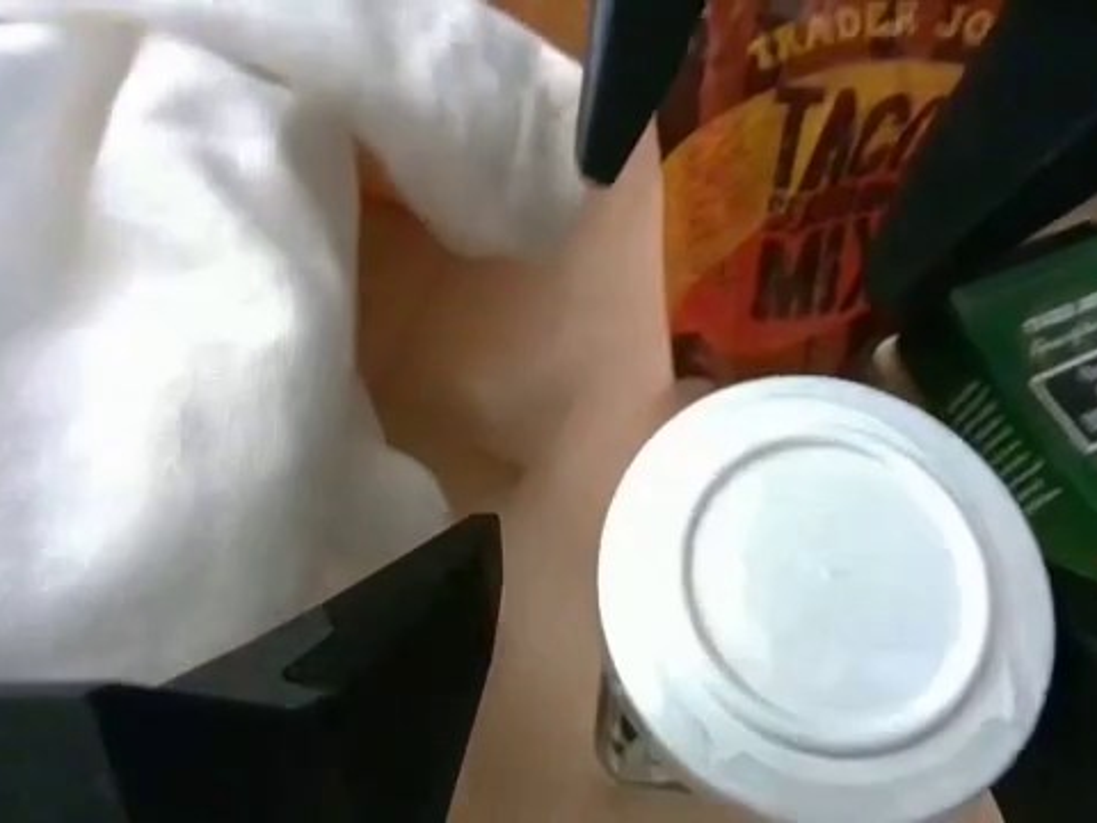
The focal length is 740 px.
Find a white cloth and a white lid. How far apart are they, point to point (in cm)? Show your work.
White cloth: pixel (149, 488), depth ≈ 6.6 cm
White lid: pixel (826, 597), depth ≈ 7.0 cm
Gap across the image ≈ 6.3 cm
Depth gap = 7.0 - 6.6 = 0.4 cm
Total distance = sqrt(gap across the image^2 + depth gap^2) = sqrt(6.3^2 + 0.4^2) = 6.3 cm
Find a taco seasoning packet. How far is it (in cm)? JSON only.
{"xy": [814, 81], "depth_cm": 12.8}
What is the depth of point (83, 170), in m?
0.079
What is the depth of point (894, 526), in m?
0.073
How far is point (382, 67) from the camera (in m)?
0.108
